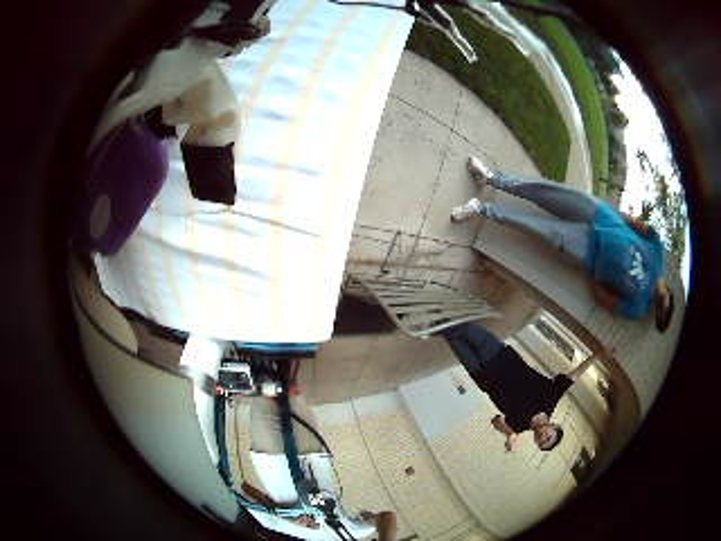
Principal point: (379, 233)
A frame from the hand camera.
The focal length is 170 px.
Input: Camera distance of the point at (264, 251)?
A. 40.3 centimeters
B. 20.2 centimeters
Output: B. 20.2 centimeters
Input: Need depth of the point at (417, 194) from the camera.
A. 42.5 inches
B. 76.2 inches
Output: A. 42.5 inches
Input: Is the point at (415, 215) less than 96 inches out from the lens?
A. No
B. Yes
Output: B. Yes
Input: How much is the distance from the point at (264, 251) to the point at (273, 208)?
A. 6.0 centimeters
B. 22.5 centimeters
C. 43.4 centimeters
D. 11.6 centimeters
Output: A. 6.0 centimeters
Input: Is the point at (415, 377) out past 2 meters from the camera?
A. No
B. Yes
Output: B. Yes
